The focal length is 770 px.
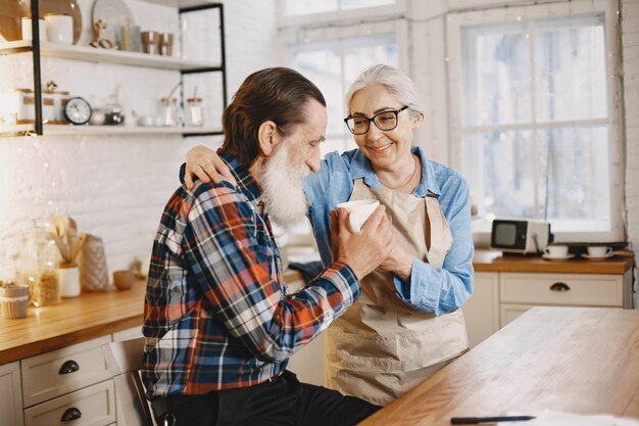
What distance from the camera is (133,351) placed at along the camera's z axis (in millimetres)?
1853

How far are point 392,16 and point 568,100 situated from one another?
122 cm

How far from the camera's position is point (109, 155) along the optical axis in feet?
12.5

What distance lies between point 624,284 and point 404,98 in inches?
83.0

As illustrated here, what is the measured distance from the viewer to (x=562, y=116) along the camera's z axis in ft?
14.8

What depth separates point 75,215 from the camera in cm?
363

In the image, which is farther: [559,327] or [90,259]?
[90,259]

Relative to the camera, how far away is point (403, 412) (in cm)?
164

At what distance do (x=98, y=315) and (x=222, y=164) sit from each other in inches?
54.0

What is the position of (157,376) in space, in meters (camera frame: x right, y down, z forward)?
(-0.37, 0.37, 1.75)

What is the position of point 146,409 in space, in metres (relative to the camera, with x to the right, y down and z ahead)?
(-0.41, 0.47, 1.84)

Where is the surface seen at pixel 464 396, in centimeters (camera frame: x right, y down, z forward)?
(33, 41, 172)

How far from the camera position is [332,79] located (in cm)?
511

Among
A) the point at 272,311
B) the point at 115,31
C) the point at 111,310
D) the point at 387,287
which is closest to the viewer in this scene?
the point at 272,311

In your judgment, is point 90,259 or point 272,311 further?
point 90,259

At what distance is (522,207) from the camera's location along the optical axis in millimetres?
4652

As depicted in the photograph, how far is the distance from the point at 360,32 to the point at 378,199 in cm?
276

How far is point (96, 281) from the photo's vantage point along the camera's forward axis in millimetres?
3553

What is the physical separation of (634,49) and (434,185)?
239 cm

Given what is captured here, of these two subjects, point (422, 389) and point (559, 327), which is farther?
point (559, 327)

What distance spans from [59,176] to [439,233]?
77.3 inches

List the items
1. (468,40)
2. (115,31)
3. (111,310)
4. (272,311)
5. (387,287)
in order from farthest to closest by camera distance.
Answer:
(468,40) > (115,31) > (111,310) > (387,287) > (272,311)

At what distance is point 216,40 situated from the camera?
468 cm
